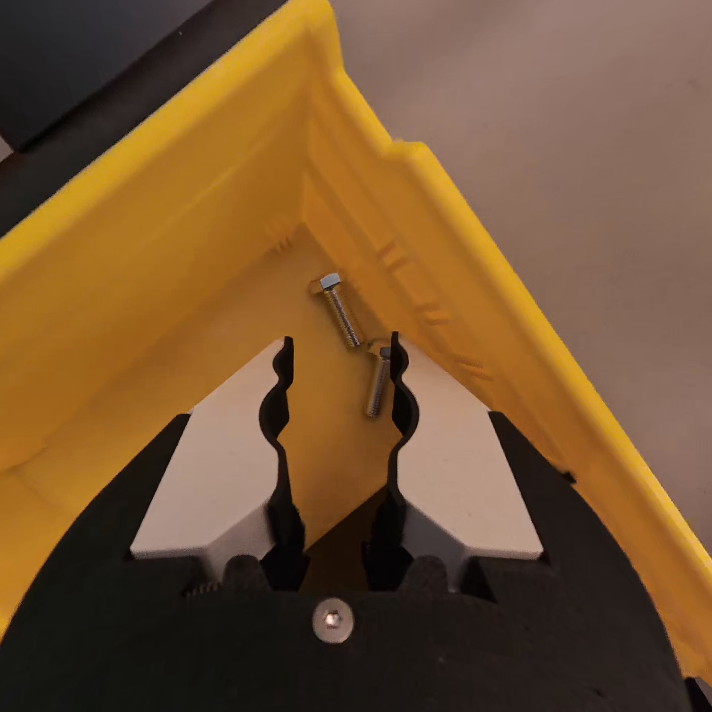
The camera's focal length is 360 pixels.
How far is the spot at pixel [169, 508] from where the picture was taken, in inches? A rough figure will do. 3
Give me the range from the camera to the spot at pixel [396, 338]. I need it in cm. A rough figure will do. 14
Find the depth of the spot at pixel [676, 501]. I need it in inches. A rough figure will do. 9
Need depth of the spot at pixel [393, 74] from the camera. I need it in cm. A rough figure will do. 17
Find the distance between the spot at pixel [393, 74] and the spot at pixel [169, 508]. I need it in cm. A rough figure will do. 20
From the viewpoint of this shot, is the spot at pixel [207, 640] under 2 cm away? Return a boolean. false
